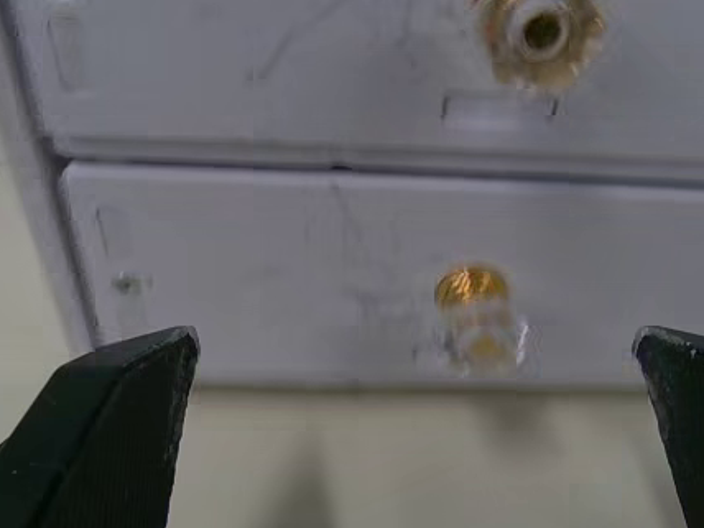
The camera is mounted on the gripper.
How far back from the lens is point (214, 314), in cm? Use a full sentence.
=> Seen from the camera, point (214, 314) lies at a depth of 12.6 cm.
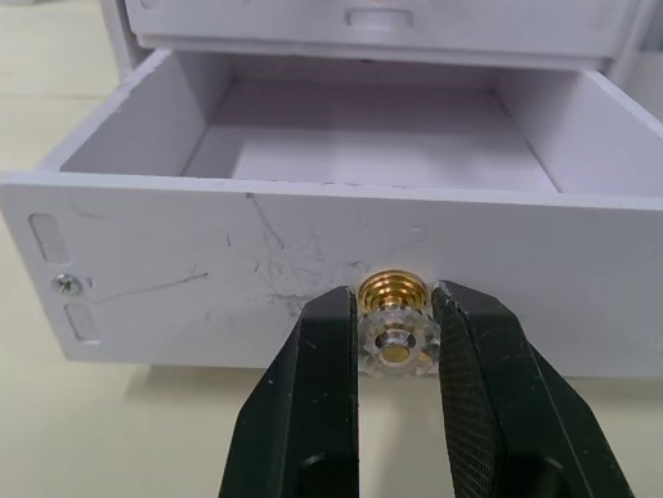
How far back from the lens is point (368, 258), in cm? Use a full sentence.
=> Seen from the camera, point (368, 258) lies at a depth of 9.8 cm.
